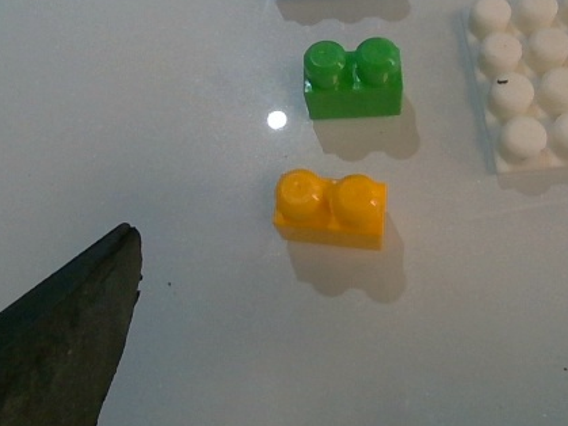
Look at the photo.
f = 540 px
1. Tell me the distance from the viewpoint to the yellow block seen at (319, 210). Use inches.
approx. 11.7 inches
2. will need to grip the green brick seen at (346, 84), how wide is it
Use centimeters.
approx. 6.1 centimeters
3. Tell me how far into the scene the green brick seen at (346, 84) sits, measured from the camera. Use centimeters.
approx. 33.8 centimeters
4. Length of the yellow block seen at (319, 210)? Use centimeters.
approx. 5.8 centimeters
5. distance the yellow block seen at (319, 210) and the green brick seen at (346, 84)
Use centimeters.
approx. 8.5 centimeters
